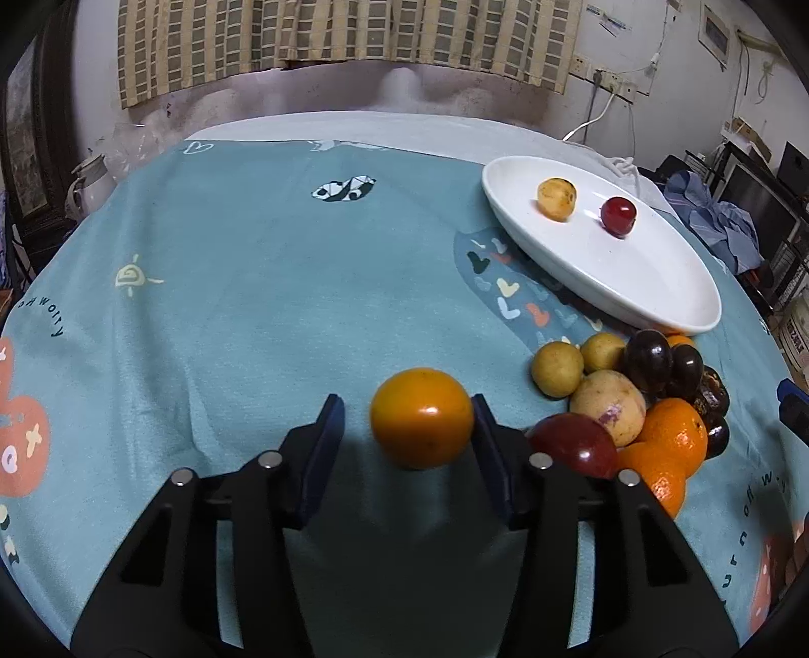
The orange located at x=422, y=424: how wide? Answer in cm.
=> 3.6
